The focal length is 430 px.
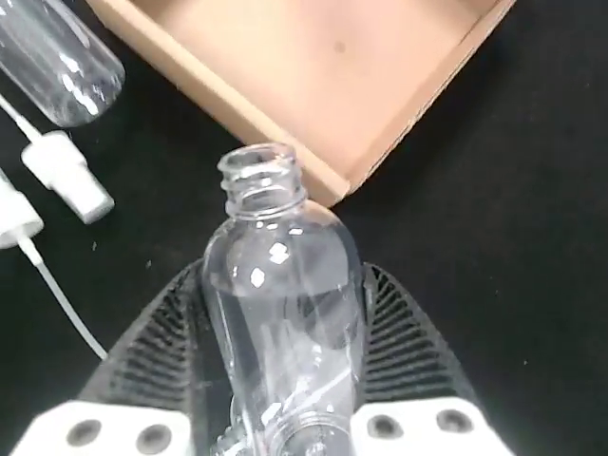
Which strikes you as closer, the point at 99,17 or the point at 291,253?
the point at 291,253

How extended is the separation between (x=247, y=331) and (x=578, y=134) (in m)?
0.230

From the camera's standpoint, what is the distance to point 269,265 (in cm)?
11.1

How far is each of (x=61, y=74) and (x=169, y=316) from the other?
0.147 meters

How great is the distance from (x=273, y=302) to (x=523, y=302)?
0.179 metres

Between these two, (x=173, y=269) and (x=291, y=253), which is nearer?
(x=291, y=253)

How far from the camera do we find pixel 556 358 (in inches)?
9.12

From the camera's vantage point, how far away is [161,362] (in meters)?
0.092

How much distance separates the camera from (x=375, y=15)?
0.803 ft

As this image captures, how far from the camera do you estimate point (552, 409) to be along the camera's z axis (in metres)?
0.229

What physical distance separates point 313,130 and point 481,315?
0.134 m

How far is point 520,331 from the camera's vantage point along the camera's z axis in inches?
9.11

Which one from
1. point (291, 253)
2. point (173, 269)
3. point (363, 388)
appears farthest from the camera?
point (173, 269)

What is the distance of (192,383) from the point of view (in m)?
0.090

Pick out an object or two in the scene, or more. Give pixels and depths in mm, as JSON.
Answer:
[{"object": "uncapped bottle", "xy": [280, 275], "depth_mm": 110}]

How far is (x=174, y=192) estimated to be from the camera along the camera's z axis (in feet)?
0.736

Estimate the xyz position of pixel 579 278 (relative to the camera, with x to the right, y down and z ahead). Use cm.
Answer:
(15.3, 3.1, 23.6)

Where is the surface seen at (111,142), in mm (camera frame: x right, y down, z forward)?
(-97, -41, 224)
